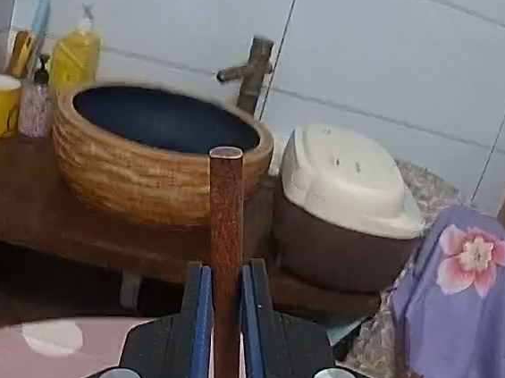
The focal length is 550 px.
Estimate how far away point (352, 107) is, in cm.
121.8
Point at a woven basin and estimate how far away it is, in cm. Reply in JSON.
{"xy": [133, 145], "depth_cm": 78.2}
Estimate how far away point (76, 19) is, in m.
1.131
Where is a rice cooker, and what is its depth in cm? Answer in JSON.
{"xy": [347, 214], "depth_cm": 75.1}
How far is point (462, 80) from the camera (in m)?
1.203
